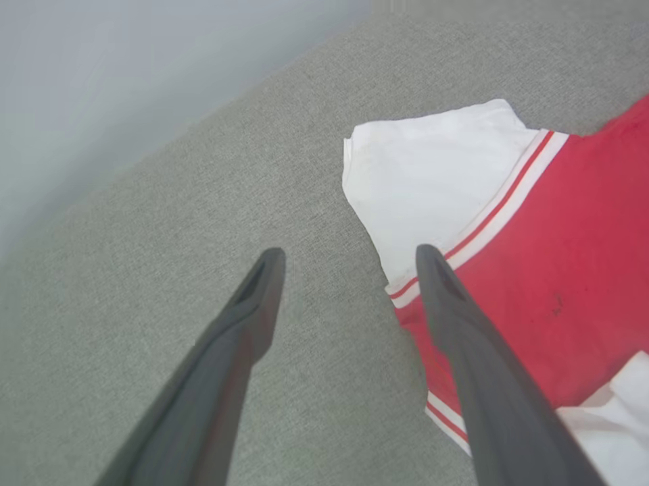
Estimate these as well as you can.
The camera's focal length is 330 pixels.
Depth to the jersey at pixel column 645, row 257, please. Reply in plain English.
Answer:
0.188 m, roughly.
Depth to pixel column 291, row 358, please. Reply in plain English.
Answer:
0.222 m, roughly.
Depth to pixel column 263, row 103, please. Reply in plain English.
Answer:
0.295 m, roughly.
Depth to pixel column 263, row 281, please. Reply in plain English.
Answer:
0.093 m, roughly.
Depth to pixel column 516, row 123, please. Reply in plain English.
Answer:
0.227 m, roughly.
